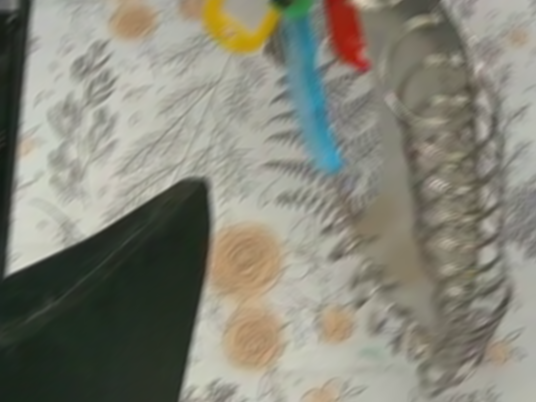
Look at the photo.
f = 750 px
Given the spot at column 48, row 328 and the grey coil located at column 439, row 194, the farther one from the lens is the grey coil located at column 439, row 194.
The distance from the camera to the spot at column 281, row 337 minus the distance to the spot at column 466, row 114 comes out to 0.198 m.
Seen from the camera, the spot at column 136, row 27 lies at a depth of 0.463 m.
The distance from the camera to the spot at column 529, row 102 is 0.426 m.
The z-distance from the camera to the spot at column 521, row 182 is 0.401 m.
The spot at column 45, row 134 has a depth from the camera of 0.426 m.
